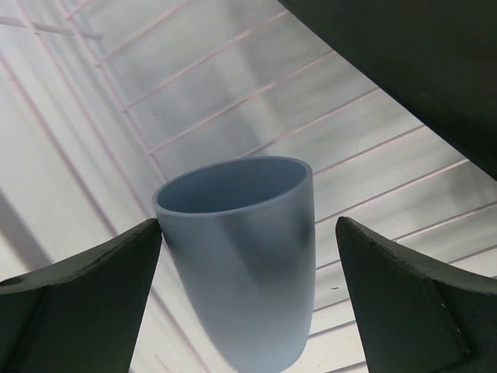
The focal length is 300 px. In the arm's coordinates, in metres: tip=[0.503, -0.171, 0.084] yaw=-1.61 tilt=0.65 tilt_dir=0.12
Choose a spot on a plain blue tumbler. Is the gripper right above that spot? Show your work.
Plain blue tumbler: pixel (241, 257)
Spot straight below the gripper: (247, 225)
Error right in the picture ≈ 0.002 m
Error up in the picture ≈ 0.000 m
Picture right, in the arm's axes = (cos(yaw), sin(yaw)) = (cos(-1.61), sin(-1.61)) = (-0.039, -0.999)
Picture up, in the arm's axes = (-sin(yaw), cos(yaw)) = (0.999, -0.039)
Move = error right × picture right + error up × picture up = 0.002 × (-0.039, -0.999) + 0.000 × (0.999, -0.039) = (0.000, -0.002) m
Goal = tip + move = (0.503, -0.171) + (0.000, -0.002) = (0.503, -0.173) m
Distance to move = √(0.000² + (-0.002)²) = 0.002 m
Lined up (within 0.02 m)? 0.002 < 0.02, so yes
